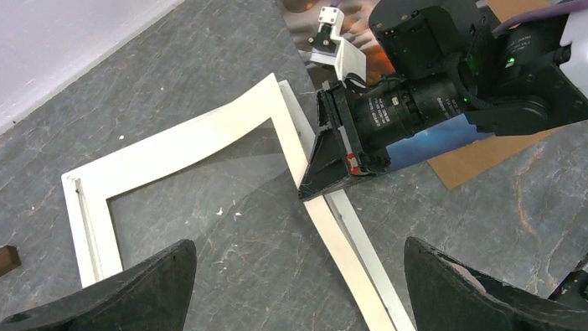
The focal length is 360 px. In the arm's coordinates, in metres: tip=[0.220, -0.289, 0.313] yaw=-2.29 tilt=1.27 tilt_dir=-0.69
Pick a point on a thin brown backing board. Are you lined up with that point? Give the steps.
Thin brown backing board: at (458, 165)
Going straight down, the gripper lands at: (328, 314)
Error right in the image ~ 0.176 m
Error up in the image ~ 0.182 m
Image right, in the arm's axes = (cos(yaw), sin(yaw)) = (cos(-2.29), sin(-2.29)) = (-0.659, -0.752)
Image up, in the arm's axes = (-sin(yaw), cos(yaw)) = (0.752, -0.659)
Move = error right * image right + error up * image up = 0.176 * (-0.659, -0.752) + 0.182 * (0.752, -0.659) = (0.021, -0.252) m
Target = tip + move = (0.220, -0.289) + (0.021, -0.252) = (0.241, -0.541) m
Length of the move = sqrt(0.021**2 + (-0.252)**2) = 0.253 m
Lined up (within 0.02 m)? 0.253 >= 0.02, so no
